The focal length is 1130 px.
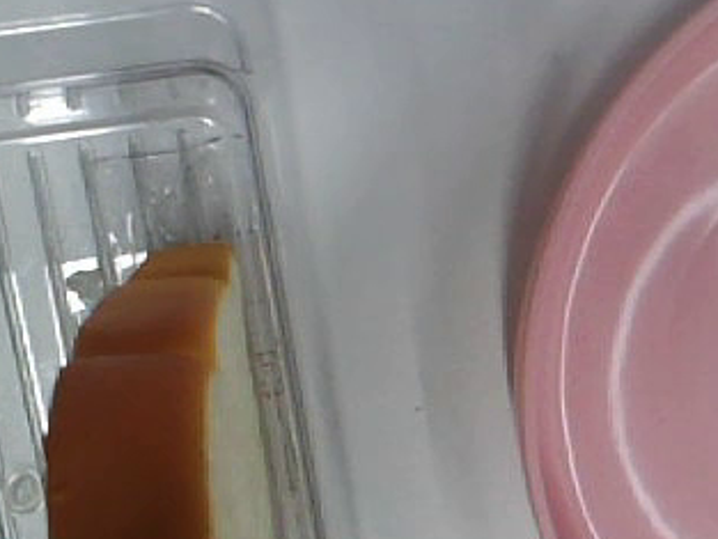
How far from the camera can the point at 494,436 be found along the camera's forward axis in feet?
0.902

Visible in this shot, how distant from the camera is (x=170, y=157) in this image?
262mm

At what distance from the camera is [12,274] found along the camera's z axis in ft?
0.855

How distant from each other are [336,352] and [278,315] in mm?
16

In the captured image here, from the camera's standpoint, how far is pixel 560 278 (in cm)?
25.5

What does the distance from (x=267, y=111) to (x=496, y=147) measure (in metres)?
0.055

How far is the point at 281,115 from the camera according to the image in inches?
10.45

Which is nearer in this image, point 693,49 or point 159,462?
point 159,462

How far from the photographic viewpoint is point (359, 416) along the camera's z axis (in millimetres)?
271

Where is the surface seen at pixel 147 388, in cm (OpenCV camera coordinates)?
(-2.7, 1.5, 14.3)

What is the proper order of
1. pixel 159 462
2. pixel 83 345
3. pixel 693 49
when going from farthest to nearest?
pixel 693 49 > pixel 83 345 > pixel 159 462

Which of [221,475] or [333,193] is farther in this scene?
[333,193]

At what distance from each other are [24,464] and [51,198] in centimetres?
6.1

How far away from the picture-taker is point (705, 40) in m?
0.252

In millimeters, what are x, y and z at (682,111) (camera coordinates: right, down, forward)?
(75, -37, 263)

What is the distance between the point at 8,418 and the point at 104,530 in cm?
14.0

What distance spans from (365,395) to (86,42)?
103 millimetres

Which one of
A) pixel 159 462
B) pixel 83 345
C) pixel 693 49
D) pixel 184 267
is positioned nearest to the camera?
pixel 159 462

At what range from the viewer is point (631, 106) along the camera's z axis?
24.8cm

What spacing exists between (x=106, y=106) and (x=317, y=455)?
0.309 feet

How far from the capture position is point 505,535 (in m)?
0.276

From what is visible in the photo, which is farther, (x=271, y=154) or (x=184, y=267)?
(x=271, y=154)

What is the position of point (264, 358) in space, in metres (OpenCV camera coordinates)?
(-0.022, 0.021, 0.266)
